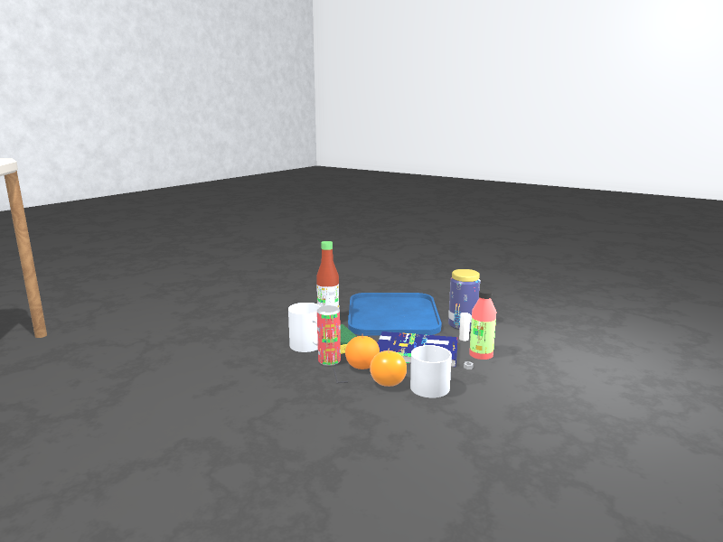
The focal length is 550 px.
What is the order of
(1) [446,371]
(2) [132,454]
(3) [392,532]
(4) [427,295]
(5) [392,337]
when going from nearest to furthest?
(3) [392,532], (2) [132,454], (1) [446,371], (5) [392,337], (4) [427,295]

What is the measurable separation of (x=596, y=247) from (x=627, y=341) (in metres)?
1.004

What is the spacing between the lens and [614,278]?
6.294 ft

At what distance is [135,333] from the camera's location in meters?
1.471

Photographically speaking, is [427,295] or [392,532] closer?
[392,532]

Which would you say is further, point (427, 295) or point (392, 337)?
point (427, 295)

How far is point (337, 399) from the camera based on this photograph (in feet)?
3.761

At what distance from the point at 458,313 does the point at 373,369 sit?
391 mm

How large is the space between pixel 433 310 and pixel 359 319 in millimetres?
228

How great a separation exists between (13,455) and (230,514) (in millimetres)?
437

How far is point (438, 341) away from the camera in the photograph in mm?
1382

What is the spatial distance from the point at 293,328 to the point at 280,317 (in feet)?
0.770

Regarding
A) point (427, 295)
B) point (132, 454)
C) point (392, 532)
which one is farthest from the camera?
point (427, 295)

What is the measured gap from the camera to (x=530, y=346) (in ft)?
4.570

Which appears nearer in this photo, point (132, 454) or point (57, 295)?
point (132, 454)

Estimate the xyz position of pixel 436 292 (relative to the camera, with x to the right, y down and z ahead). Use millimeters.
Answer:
(244, 69, 1786)

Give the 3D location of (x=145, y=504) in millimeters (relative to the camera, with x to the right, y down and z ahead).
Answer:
(-332, 360, 850)

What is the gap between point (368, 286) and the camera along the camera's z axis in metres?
1.838

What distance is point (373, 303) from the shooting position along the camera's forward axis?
1.683 meters

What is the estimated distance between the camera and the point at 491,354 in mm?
1327

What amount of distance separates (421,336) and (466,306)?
15.6cm

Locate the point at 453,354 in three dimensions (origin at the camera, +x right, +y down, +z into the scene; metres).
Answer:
(0.217, 0.198, 1.308)

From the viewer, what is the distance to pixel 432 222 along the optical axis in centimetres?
279.6
